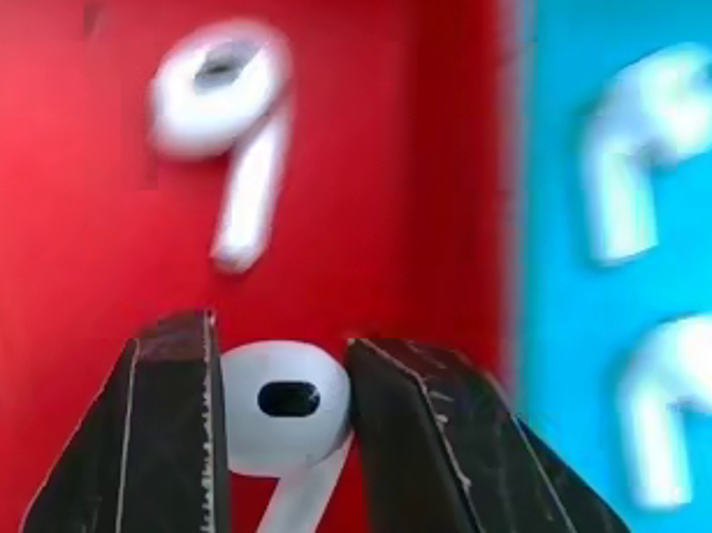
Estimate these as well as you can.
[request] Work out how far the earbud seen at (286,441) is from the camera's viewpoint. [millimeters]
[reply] 98
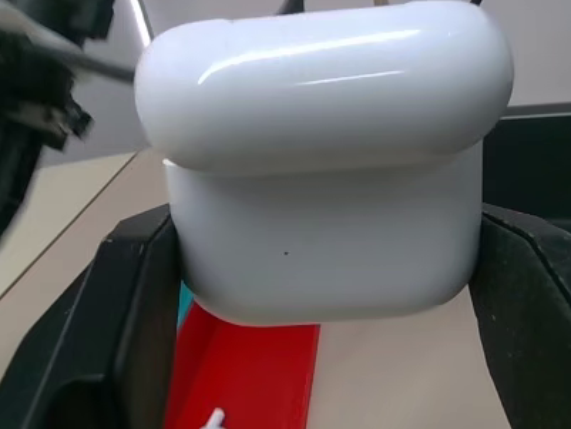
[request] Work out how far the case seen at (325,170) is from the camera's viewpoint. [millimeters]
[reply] 82
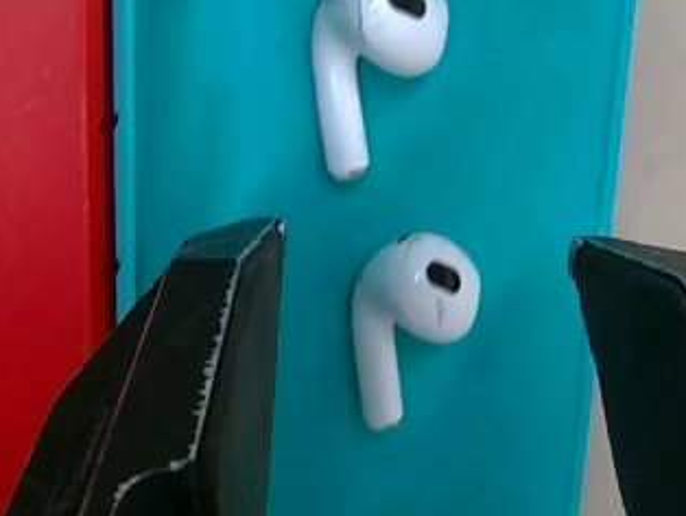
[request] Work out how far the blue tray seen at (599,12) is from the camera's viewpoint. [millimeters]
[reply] 126
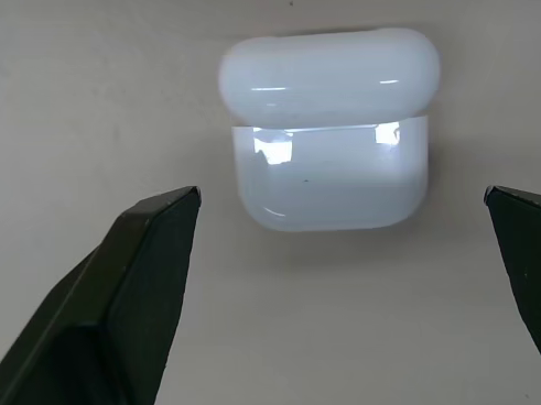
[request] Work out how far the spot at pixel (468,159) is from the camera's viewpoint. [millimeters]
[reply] 117
